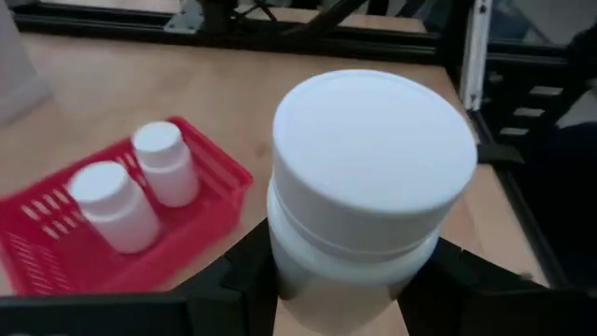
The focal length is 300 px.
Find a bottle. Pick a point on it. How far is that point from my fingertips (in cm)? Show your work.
Where the fingertips would meet: pixel (329, 223), depth ~ 11.0 cm
Bottle: pixel (106, 192), depth ~ 19.8 cm
Forward = object depth - fingertip depth = 19.8 - 11.0 = 8.8 cm
Right of the fingertips ~ -13.9 cm
Down from the fingertips ~ -0.5 cm
Straight-line distance = sqrt(forward**2 + right**2 + down**2) = sqrt(8.8**2 + (-13.9)**2 + (-0.5)**2) = 16.5 cm
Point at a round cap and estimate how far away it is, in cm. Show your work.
Position in the image: (376, 149)
Opposite edges: (275, 160), (476, 164)
Size in the image = sqrt((476 - 275)**2 + (164 - 160)**2) = 201 px
True size ~ 3.2 cm
Distance = focal length * true size / size in the image = 300 * 3.2 / 201 = 4.8 cm
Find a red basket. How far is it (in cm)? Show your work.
Position in the image: (61, 260)
Opposite edges: (94, 154), (158, 285)
Size in the image = sqrt((158 - 94)**2 + (285 - 154)**2) = 146 px
True size ~ 11.6 cm
Distance = focal length * true size / size in the image = 300 * 11.6 / 146 = 23.8 cm
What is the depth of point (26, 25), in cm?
47.3
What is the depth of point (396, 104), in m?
0.055
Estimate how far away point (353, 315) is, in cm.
7.4
